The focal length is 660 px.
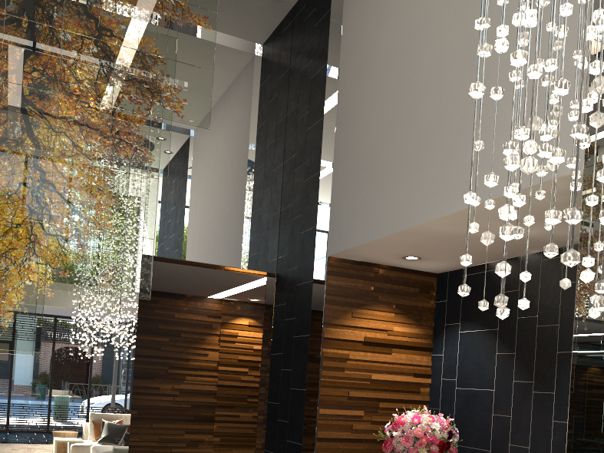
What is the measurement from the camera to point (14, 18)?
6292mm

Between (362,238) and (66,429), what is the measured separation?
356cm

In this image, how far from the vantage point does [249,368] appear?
1046 centimetres

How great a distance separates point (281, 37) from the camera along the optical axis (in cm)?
839

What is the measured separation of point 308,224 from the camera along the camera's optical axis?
7.12 metres

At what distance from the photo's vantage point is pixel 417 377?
674 cm

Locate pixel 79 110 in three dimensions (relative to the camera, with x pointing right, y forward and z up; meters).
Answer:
(-1.96, 6.35, 0.98)

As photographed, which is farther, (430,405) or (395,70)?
(430,405)

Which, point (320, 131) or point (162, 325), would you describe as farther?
point (162, 325)

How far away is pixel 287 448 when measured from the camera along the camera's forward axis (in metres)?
6.73

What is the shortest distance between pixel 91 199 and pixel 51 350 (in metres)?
1.65

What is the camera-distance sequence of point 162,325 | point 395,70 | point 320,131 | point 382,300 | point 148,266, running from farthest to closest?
1. point 162,325
2. point 320,131
3. point 382,300
4. point 148,266
5. point 395,70

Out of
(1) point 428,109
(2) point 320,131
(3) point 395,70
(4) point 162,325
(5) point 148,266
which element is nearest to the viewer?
(1) point 428,109

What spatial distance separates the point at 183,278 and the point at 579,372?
6088mm

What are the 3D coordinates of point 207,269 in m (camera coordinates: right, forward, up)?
(-1.10, 7.90, -0.51)

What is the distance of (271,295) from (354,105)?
2458 mm

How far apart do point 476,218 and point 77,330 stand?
4.20 m

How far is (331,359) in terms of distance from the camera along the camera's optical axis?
6.38 m

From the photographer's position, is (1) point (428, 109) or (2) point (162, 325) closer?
(1) point (428, 109)

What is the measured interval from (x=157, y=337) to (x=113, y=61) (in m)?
4.64

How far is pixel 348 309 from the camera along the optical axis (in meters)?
6.55

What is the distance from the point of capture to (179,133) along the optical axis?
25.1 feet

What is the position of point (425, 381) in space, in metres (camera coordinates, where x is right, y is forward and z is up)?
(1.29, 6.74, -1.59)
